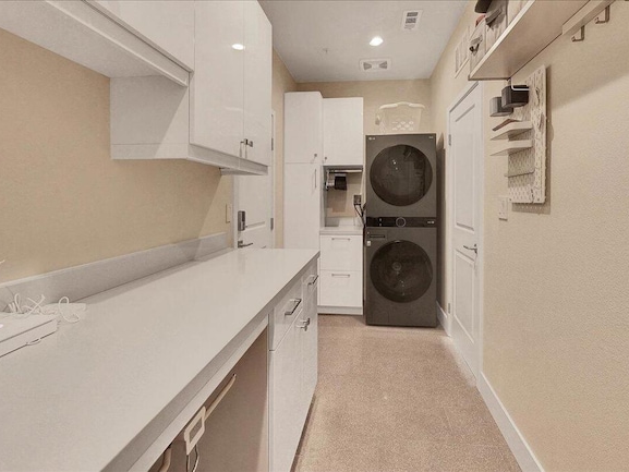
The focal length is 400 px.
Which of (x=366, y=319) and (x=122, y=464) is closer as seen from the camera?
(x=122, y=464)

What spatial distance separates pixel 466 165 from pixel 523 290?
1.48 m

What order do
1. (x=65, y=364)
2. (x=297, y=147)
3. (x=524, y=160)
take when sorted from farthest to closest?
(x=297, y=147), (x=524, y=160), (x=65, y=364)

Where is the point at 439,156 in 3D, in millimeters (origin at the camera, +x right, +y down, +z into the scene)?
(1259, -800, 4059)

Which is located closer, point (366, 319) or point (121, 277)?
point (121, 277)

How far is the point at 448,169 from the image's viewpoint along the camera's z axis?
3662 millimetres

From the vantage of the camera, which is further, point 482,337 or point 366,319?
point 366,319

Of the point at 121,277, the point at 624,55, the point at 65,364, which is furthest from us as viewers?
the point at 121,277

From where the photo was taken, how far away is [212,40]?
155cm

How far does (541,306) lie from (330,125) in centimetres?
317

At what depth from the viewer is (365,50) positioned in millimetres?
3811

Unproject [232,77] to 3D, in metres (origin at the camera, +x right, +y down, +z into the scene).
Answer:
(-0.36, -0.70, 1.77)

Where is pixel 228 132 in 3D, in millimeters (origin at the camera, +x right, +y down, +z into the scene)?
(-371, -445, 1721)

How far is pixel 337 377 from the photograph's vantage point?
2774mm

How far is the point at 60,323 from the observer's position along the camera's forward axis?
1.01m

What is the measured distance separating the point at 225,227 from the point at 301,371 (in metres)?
1.12

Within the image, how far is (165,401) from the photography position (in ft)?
1.95

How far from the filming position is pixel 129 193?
154 centimetres

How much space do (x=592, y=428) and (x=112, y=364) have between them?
1425 mm

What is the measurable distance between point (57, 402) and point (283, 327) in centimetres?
91

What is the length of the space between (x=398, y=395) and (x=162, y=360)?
211 centimetres

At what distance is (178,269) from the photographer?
177cm

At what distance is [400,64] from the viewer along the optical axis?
418cm
